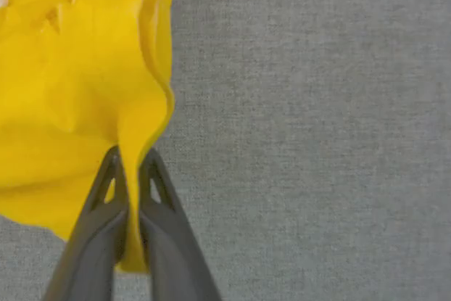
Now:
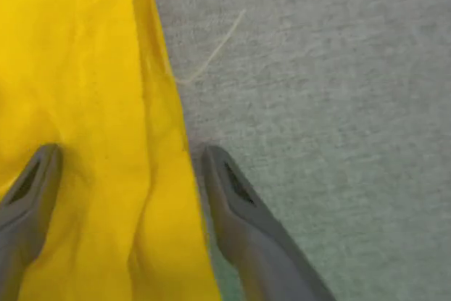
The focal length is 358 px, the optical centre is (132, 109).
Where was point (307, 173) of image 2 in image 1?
[260, 128]
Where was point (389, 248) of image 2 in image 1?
[301, 186]
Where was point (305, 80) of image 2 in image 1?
[275, 64]
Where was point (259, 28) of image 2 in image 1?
[252, 20]
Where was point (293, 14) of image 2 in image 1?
[278, 15]
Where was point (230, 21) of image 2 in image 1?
[233, 10]
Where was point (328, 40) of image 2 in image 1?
[297, 39]
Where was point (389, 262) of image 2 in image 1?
[299, 195]
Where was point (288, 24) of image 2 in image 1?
[273, 21]
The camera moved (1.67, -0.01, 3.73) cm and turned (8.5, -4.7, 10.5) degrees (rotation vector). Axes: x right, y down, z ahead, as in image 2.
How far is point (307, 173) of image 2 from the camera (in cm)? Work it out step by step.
Match in image 1: (260, 128)
Lens distortion: small
With the camera's turn undone = (260, 128) rotated by (-8.5, 4.7, -10.5) degrees = (303, 156)
Disparity in y = 156 - 173 = -17 px
Pixels from centre = 156 - 109 = 47 px
Depth = (focal length × move down - pixels from centre × move ahead) / disparity = (358 × (-0.01) - 47 × 3.73) / (-17) = (-3.58 - 175.31) / (-17) = -178.89 / (-17) = 10.5 cm
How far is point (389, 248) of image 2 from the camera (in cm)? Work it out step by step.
Match in image 1: (301, 186)
Lens distortion: too large to triangulate
Depth ≈ 9.2 cm
